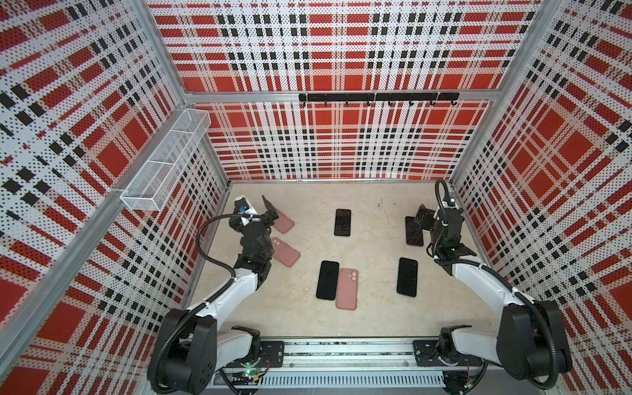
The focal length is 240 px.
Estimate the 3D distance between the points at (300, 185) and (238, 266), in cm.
67.4
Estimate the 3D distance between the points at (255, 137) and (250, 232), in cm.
60.7
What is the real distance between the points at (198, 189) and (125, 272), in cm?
44.8
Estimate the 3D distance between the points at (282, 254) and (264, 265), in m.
0.341
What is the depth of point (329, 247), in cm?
98.9
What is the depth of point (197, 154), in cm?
104.3
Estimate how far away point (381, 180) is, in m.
1.302
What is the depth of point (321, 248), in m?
0.993
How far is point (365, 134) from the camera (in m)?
1.086
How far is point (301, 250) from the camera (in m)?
0.989
